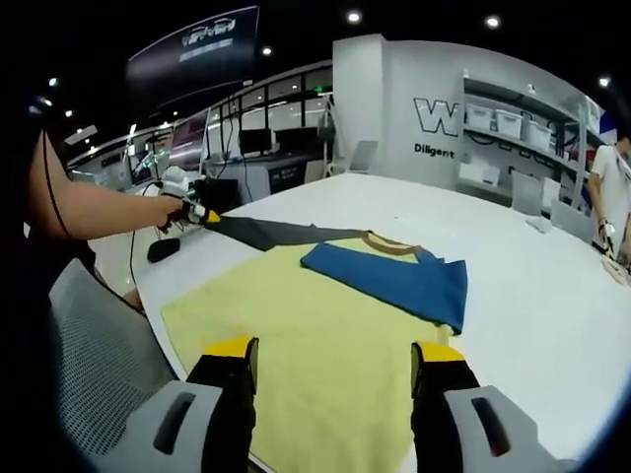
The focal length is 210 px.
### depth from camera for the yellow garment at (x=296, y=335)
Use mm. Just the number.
236

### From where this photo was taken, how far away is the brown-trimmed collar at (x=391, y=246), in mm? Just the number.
409

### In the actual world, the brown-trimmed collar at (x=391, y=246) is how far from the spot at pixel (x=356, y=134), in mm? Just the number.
2420

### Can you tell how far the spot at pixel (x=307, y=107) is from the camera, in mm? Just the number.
3217

